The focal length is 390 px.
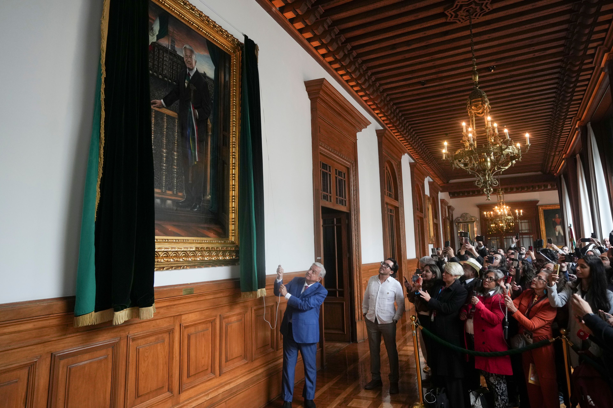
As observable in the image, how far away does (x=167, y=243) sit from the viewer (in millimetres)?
3428

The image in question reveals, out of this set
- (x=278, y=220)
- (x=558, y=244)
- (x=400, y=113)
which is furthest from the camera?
(x=558, y=244)

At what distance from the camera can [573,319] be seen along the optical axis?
3.62 metres

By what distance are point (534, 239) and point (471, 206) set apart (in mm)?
3514

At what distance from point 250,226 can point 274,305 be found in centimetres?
135

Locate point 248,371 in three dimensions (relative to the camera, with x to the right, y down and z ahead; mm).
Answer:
(-660, 1901, 4418)

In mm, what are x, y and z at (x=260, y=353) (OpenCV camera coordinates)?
(-557, 1794, 4676)

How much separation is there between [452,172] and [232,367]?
15.4m

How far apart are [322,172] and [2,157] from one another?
4856 millimetres

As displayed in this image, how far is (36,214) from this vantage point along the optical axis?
2.51 m

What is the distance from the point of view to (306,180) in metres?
6.12

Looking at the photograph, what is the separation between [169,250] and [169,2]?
91.1 inches

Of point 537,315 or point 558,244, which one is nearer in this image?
point 537,315

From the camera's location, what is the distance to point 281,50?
5.76m

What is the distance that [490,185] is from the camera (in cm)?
663

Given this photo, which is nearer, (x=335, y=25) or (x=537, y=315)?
(x=537, y=315)

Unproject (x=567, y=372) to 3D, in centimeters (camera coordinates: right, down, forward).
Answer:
(233, 150, 347)

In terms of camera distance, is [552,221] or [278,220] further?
[552,221]

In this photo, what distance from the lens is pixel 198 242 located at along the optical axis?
3.78 m

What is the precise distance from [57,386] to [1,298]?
0.69 m

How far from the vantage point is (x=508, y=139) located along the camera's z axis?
6129mm

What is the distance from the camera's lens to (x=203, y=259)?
383cm

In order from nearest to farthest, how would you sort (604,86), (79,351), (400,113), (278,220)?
(79,351) < (278,220) < (604,86) < (400,113)
